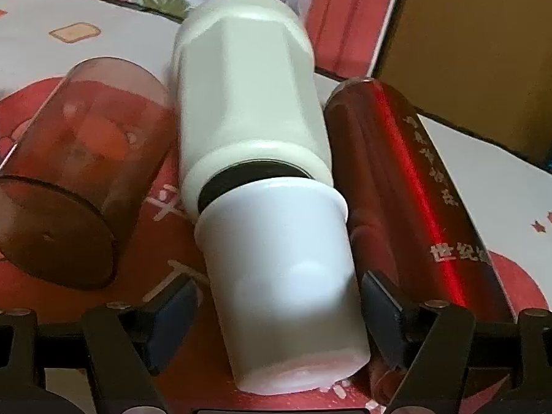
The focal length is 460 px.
(1) In the real world, how wide is the small white cup at column 272, row 241?
A. 5.2 cm B. 11.2 cm
Solution: A
(2) What's the physical length of the small white cup at column 272, row 241?
A. 8.1 cm B. 17.0 cm
Solution: A
(3) Distance from the brown translucent cup at column 61, row 205 to the red cylinder at column 411, row 230?
A. 1.8 cm B. 3.6 cm C. 14.0 cm D. 7.1 cm
Solution: C
(4) The small white cup at column 272, row 241 vs the red cylinder at column 411, row 230, which is nearer the lens?
A. the red cylinder B. the small white cup
Solution: B
